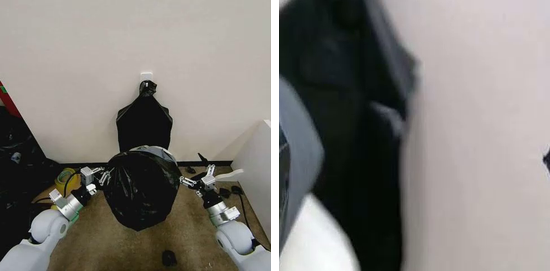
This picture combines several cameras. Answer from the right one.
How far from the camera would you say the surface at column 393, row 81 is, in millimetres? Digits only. 322
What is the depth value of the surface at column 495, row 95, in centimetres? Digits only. 35.4
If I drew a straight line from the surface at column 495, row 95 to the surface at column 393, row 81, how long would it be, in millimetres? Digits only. 121
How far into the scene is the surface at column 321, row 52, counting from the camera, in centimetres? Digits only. 38.5
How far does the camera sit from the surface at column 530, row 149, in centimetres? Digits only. 34.5
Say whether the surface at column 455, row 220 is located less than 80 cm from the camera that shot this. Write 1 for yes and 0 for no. 1
